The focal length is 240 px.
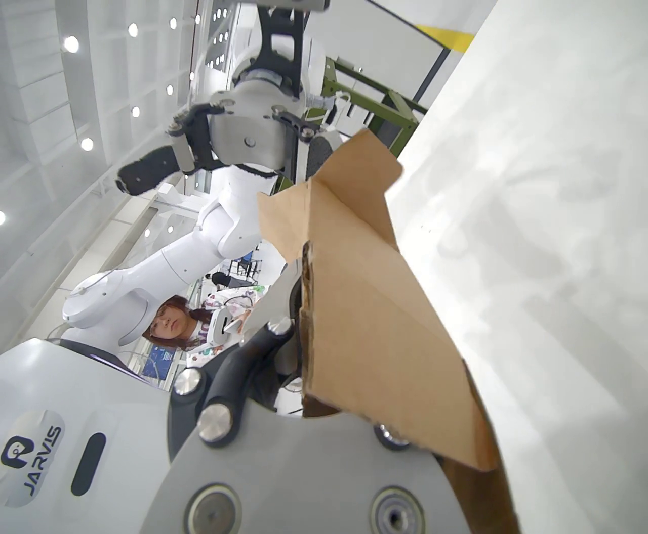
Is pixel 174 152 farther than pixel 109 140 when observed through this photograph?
No

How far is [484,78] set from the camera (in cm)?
30.8

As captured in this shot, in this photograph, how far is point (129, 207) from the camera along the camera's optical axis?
4.48m

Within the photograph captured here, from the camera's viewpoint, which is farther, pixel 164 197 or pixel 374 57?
pixel 164 197

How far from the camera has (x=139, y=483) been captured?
284 millimetres

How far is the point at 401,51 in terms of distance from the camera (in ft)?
3.80

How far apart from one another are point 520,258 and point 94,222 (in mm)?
5813

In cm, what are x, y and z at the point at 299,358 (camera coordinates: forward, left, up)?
(7.9, 0.6, -3.6)

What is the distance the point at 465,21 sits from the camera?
1.04 meters

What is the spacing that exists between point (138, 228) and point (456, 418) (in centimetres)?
566.5

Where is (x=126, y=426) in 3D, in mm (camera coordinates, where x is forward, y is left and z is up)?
(306, 269, -246)

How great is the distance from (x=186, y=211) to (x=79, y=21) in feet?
10.43

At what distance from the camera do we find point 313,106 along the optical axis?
23.6 centimetres

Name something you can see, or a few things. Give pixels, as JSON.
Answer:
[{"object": "panel", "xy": [369, 323]}]

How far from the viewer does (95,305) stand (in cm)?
39.2

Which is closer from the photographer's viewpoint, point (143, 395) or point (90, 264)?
point (143, 395)

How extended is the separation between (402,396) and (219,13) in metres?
6.80

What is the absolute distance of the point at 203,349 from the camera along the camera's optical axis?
950 millimetres
